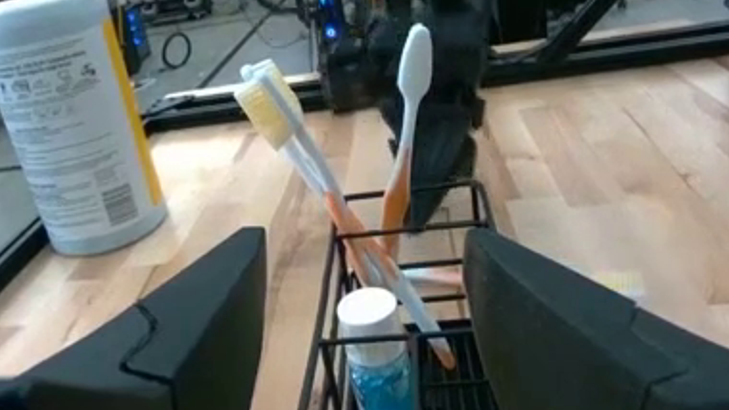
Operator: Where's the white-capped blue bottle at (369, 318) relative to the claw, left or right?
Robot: right
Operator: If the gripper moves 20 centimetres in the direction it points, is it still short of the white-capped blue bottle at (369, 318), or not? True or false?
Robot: false
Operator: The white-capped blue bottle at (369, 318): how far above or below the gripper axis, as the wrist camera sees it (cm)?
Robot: down 8.7 centimetres
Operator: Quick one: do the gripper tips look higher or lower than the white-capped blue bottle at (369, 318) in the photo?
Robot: higher
